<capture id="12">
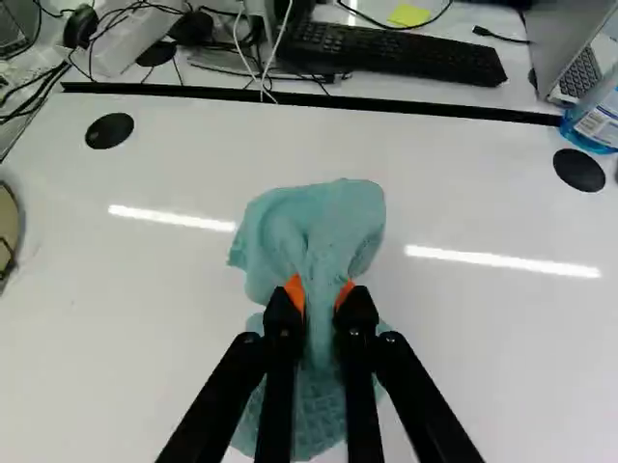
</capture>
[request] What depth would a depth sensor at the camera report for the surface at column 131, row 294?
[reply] Close to 0.305m.
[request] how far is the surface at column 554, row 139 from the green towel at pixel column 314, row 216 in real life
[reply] About 0.524m.
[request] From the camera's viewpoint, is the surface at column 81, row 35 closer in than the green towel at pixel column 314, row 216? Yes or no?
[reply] No.
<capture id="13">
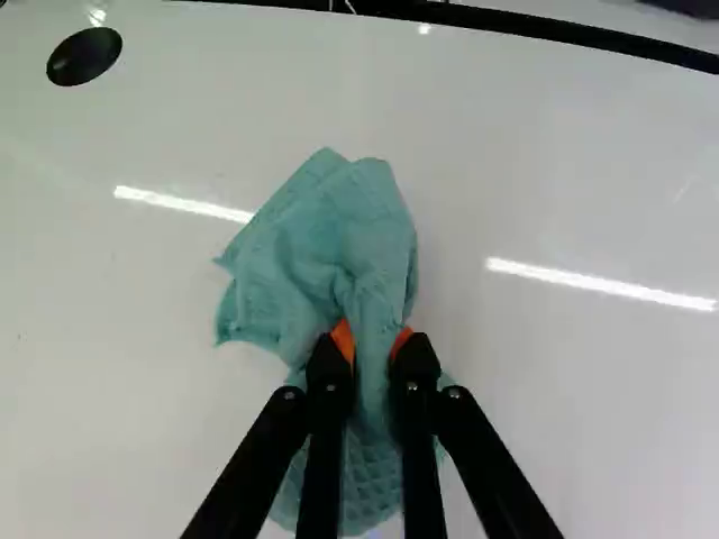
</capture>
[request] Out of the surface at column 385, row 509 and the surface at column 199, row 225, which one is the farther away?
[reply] The surface at column 199, row 225, by depth.
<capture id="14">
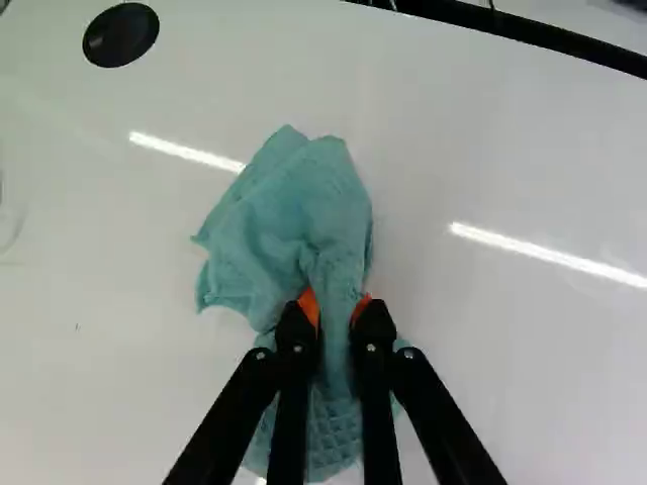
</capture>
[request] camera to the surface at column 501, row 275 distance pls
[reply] Roughly 0.212m from the viewpoint.
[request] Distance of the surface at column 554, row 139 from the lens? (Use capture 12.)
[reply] The depth is 0.402m.
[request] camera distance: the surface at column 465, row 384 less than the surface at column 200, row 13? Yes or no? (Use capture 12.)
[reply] Yes.
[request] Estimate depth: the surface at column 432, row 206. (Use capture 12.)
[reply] The depth is 0.351m.
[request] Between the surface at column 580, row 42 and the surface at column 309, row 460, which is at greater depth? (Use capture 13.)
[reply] Looks like the surface at column 580, row 42.
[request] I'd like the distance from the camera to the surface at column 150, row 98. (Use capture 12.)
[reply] Depth: 0.445m.
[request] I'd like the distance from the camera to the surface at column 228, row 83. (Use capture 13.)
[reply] Roughly 0.268m from the viewpoint.
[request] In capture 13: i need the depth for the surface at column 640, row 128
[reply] Around 0.251m.
